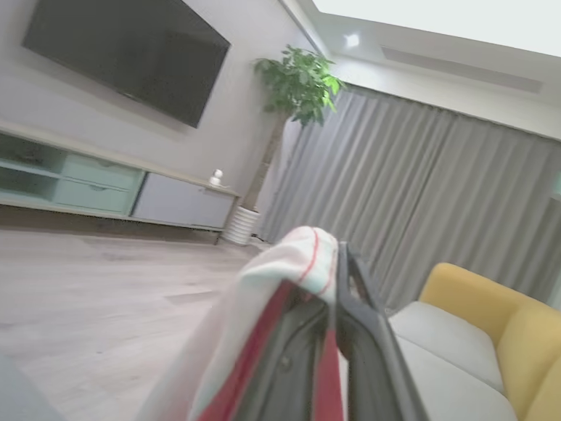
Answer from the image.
Prompt: How far apart are the plant at (x=299, y=82) and the television at (x=125, y=59) in real space, point to point? [m]
Response: Roughly 1.49 m

Prompt: Could you estimate how far the television at (x=125, y=59) is from the camera? [m]
Response: Roughly 2.27 m

Prompt: The plant at (x=299, y=82) is how far from the camera? [m]
Response: Roughly 3.26 m

Prompt: Compute the depth of the spot at (x=392, y=265) in camera coordinates. [m]
Response: Roughly 3.48 m

Prompt: For this image, determine the depth of the spot at (x=51, y=301). [m]
Response: Roughly 1.44 m

Prompt: How much farther from the viewer is the spot at (x=379, y=258) than the spot at (x=470, y=358)? [m]
Response: Roughly 2.14 m

